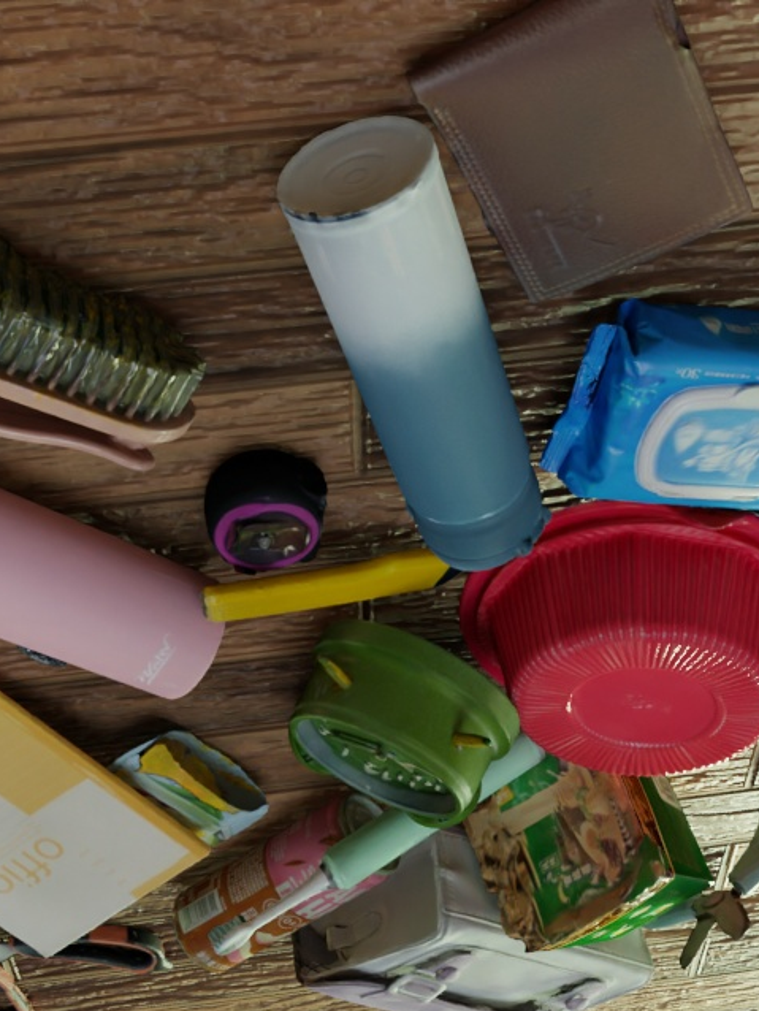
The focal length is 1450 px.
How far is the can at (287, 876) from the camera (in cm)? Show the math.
Opposite edges: (175, 924), (376, 807)
Real size across the line of sight ≈ 14.5 cm
Size in the image = √((376 − 175)² + (924 − 807)²) = 233 px
Distance = focal length × real size ÷ size in the image = 1450 × 14.5 ÷ 233 = 90.2 cm
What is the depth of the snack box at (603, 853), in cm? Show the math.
Opposite edges: (485, 885), (678, 804)
Real size across the line of sight ≈ 12.7 cm
Size in the image = √((678 − 485)² + (885 − 804)²) = 209 px
Distance = focal length × real size ÷ size in the image = 1450 × 12.7 ÷ 209 = 88.1 cm
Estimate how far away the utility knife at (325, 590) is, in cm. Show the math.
Opposite edges: (204, 608), (447, 565)
Real size across the line of sight ≈ 12.1 cm
Size in the image = √((447 − 204)² + (608 − 565)²) = 247 px
Distance = focal length × real size ÷ size in the image = 1450 × 12.1 ÷ 247 = 71.0 cm
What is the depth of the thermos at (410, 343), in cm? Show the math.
Opposite edges: (344, 123), (481, 569)
Real size across the line of sight ≈ 20.1 cm
Size in the image = √((481 − 344)² + (569 − 123)²) = 467 px
Distance = focal length × real size ÷ size in the image = 1450 × 20.1 ÷ 467 = 62.4 cm
